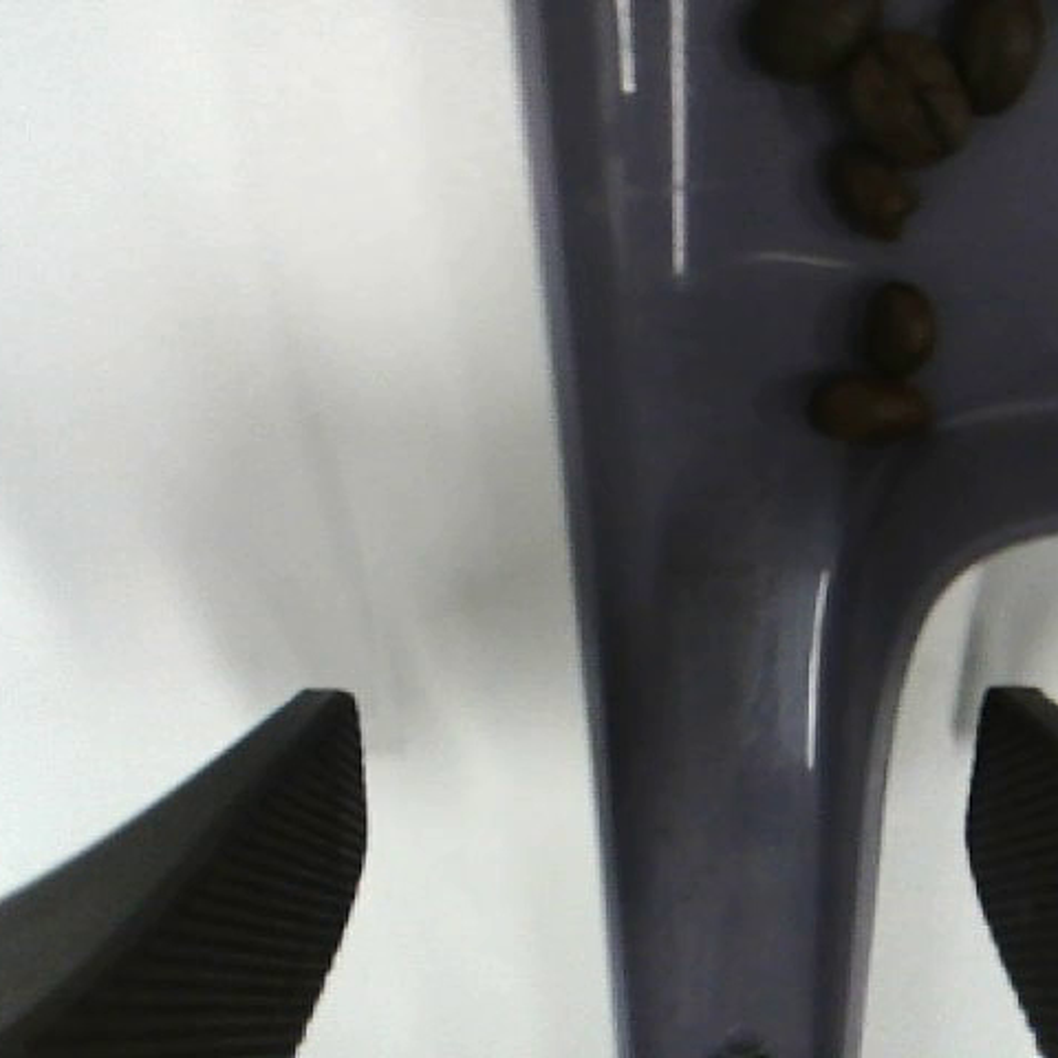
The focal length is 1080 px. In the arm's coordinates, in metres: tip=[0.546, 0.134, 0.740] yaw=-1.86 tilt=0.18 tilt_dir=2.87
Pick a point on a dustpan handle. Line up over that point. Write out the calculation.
Dustpan handle: at (719, 662)
Spot straight below the gripper: (664, 602)
Gap right in the image ≈ 0.008 m
Gap up in the image ≈ -0.009 m
Image right, in the arm's axes = (cos(yaw), sin(yaw)) = (cos(-1.86), sin(-1.86)) = (-0.285, -0.958)
Image up, in the arm's axes = (-sin(yaw), cos(yaw)) = (0.958, -0.285)
Move = gap right × image right + gap up × image up = 0.008 × (-0.285, -0.958) + (-0.009) × (0.958, -0.285) = (-0.011, -0.005) m
Goal = tip + move = (0.546, 0.134) + (-0.011, -0.005) = (0.535, 0.129) m
Length of the move = √((-0.011)² + (-0.005)²) = 0.012 m
Lined up to begin with (within 0.02 m)? 0.012 < 0.02, so yes
